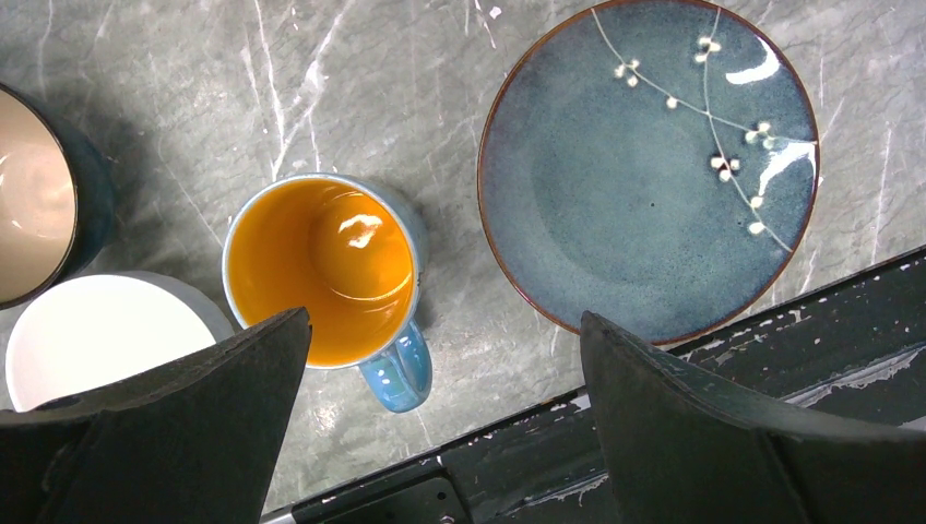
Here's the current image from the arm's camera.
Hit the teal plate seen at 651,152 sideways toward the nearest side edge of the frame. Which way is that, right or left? right
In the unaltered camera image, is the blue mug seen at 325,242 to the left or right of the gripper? left
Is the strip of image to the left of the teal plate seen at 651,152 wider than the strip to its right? yes
